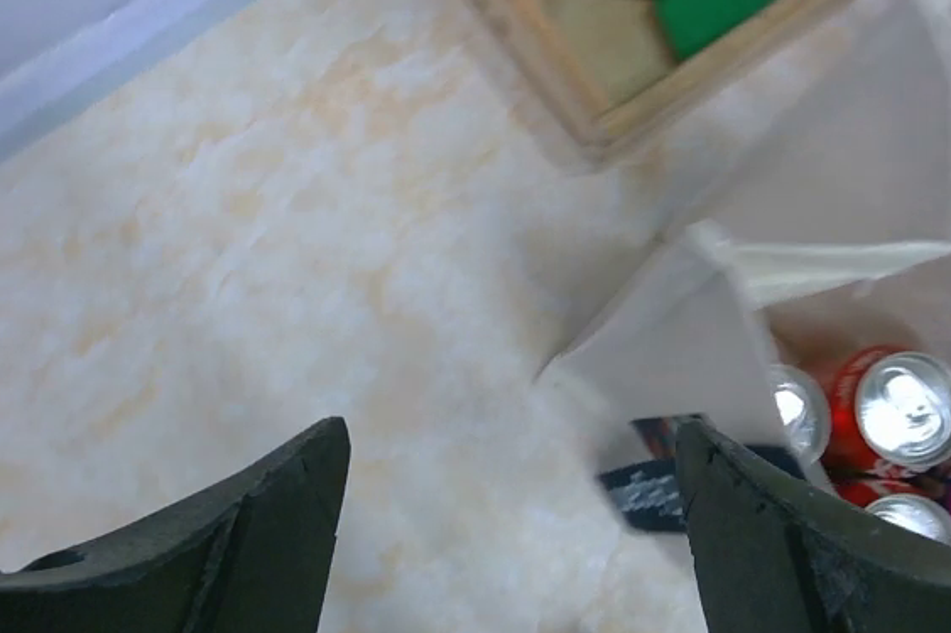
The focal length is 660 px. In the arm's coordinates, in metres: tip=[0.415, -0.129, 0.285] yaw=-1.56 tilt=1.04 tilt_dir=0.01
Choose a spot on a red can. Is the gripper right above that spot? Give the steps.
Red can: at (899, 402)
Spot straight below the gripper: (519, 457)
Gap right in the image ≈ 0.178 m
Gap up in the image ≈ 0.022 m
Image right, in the arm's axes = (cos(yaw), sin(yaw)) = (cos(-1.56), sin(-1.56)) = (0.011, -1.000)
Image up, in the arm's axes = (-sin(yaw), cos(yaw)) = (1.000, 0.011)
Move = gap right × image right + gap up × image up = 0.178 × (0.011, -1.000) + 0.022 × (1.000, 0.011) = (0.024, -0.178) m
Goal = tip + move = (0.415, -0.129) + (0.024, -0.178) = (0.439, -0.307) m
Length of the move = √(0.024² + (-0.178)²) = 0.180 m
Lined up (within 0.02 m)? 0.180 ≥ 0.02, so no
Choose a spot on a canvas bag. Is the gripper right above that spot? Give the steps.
Canvas bag: at (902, 164)
Spot straight below the gripper: (519, 457)
Gap right in the image ≈ 0.113 m
Gap up in the image ≈ 0.080 m
Image right, in the arm's axes = (cos(yaw), sin(yaw)) = (cos(-1.56), sin(-1.56)) = (0.011, -1.000)
Image up, in the arm's axes = (-sin(yaw), cos(yaw)) = (1.000, 0.011)
Move = gap right × image right + gap up × image up = 0.113 × (0.011, -1.000) + 0.080 × (1.000, 0.011) = (0.081, -0.112) m
Goal = tip + move = (0.415, -0.129) + (0.081, -0.112) = (0.496, -0.241) m
Length of the move = √(0.081² + (-0.112)²) = 0.138 m
Lined up (within 0.02 m)? 0.138 ≥ 0.02, so no
